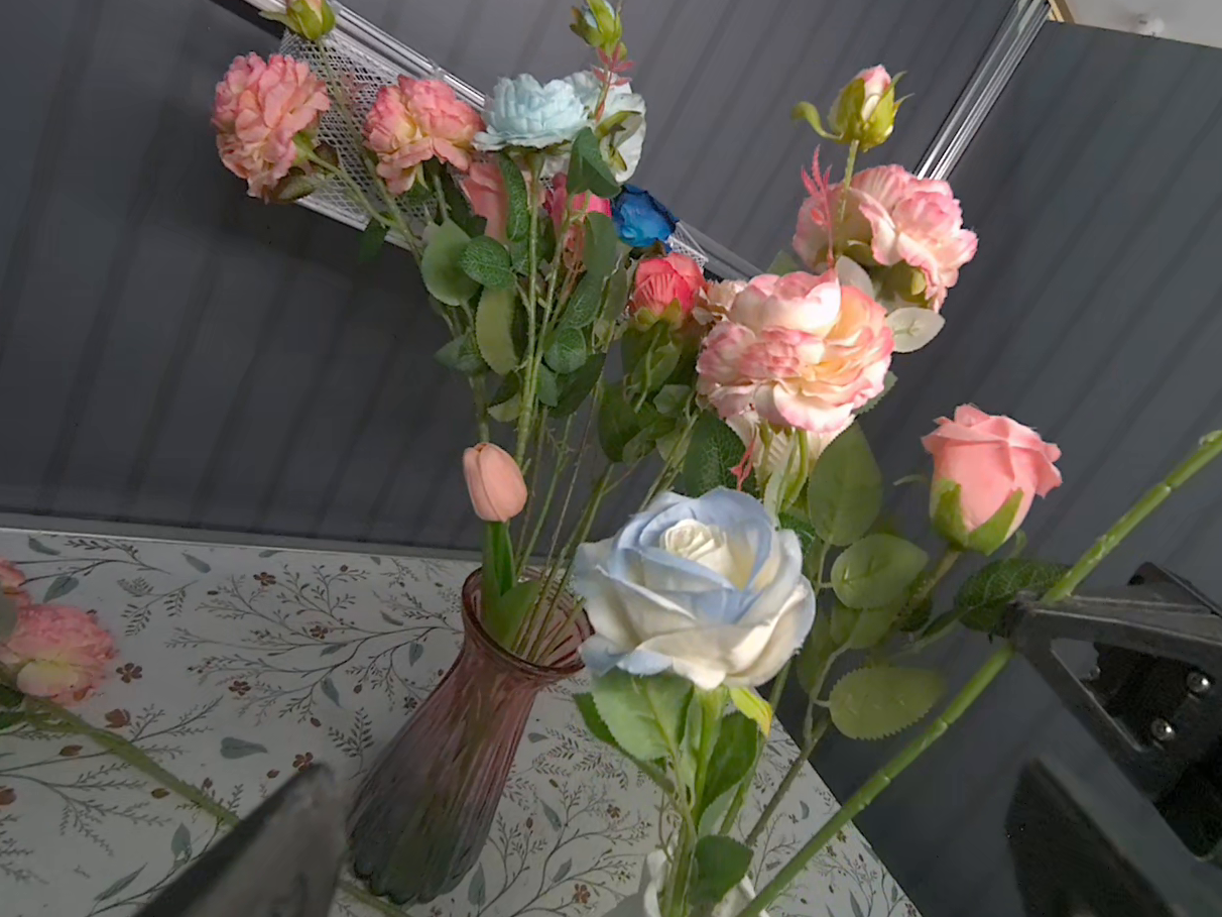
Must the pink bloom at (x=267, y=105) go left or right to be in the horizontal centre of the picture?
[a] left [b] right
b
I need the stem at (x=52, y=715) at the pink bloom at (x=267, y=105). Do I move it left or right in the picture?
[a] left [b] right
b
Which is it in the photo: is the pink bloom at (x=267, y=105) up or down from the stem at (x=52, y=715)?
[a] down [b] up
b
